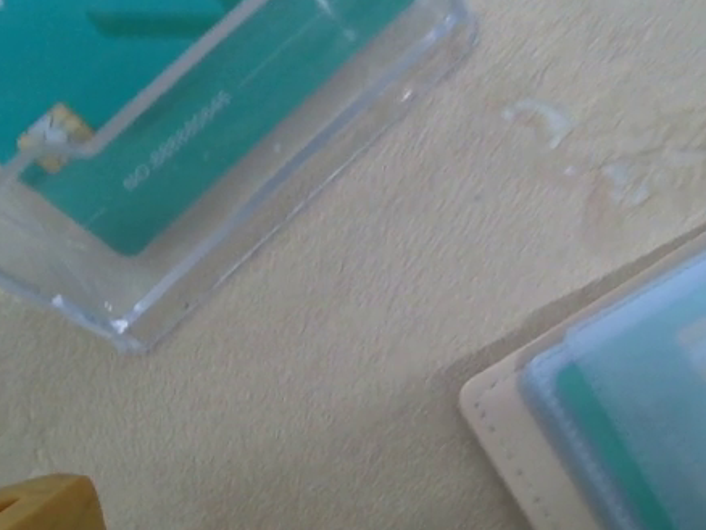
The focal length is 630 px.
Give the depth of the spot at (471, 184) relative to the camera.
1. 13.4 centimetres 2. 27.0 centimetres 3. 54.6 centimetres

1

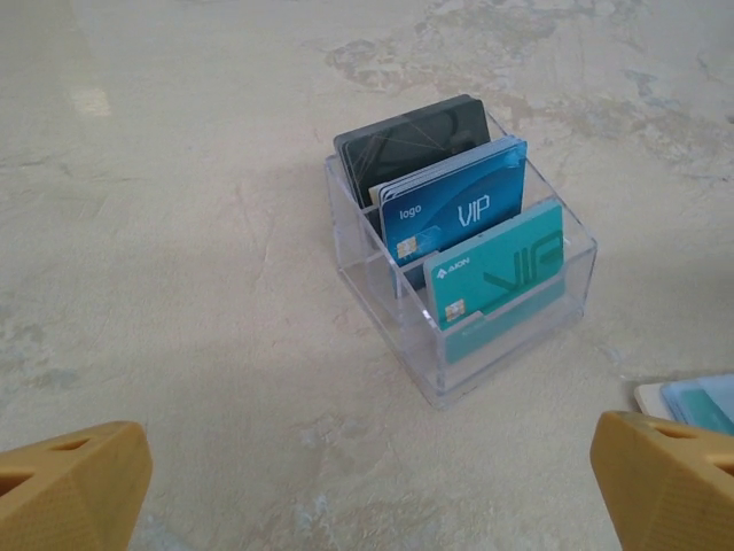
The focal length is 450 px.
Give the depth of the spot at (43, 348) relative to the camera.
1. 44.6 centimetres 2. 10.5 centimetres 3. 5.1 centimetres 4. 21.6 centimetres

4

